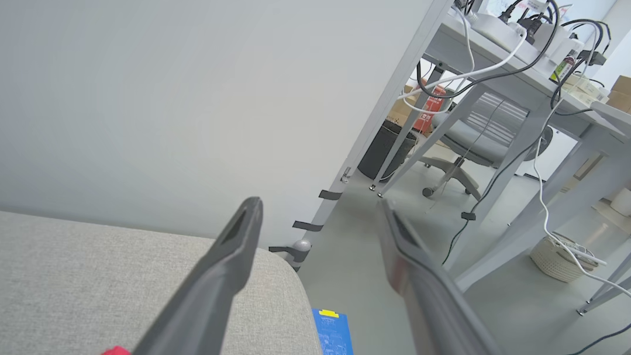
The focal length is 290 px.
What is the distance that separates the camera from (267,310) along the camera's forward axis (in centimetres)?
36.0

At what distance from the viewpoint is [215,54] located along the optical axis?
407 mm

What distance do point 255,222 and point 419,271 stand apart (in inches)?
2.08

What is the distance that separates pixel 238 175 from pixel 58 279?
298mm

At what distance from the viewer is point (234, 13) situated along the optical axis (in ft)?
1.260

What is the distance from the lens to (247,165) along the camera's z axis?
0.517m

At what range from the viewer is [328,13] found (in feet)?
1.332

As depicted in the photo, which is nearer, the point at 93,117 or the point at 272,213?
the point at 93,117

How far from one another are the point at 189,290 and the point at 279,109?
42.4cm

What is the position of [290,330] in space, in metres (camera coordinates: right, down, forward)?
(-0.031, 0.190, 0.354)

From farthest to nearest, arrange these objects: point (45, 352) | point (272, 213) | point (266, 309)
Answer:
point (272, 213) → point (266, 309) → point (45, 352)

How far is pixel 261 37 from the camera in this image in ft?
1.334

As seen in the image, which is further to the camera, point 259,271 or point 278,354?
point 259,271

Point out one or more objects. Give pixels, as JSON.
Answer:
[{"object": "blue sheet", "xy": [336, 345]}]

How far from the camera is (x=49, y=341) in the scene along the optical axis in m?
0.223

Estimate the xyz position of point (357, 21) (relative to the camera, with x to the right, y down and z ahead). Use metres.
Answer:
(0.059, -0.226, 0.418)

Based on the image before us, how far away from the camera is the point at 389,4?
1.359ft

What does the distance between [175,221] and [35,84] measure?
11.80 inches
